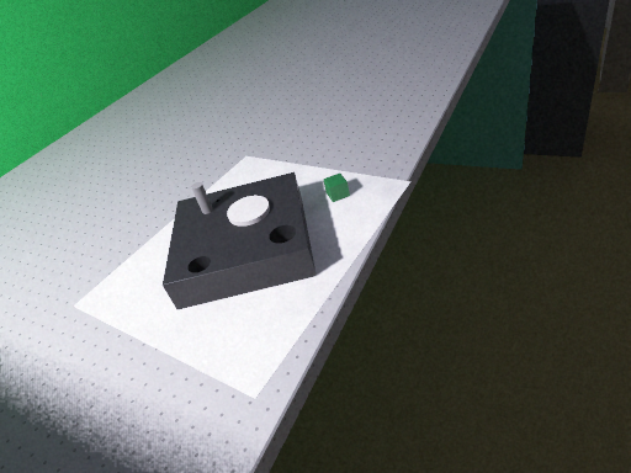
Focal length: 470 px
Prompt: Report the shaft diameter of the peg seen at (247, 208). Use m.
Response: 0.05

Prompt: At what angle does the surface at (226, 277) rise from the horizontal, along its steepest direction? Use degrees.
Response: 90

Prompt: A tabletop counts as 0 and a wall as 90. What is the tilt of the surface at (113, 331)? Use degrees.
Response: 1

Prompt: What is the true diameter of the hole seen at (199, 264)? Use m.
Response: 0.03

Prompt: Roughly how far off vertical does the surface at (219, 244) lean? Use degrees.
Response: 90

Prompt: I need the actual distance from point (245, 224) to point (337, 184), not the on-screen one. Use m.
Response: 0.14

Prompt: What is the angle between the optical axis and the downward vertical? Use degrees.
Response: 51

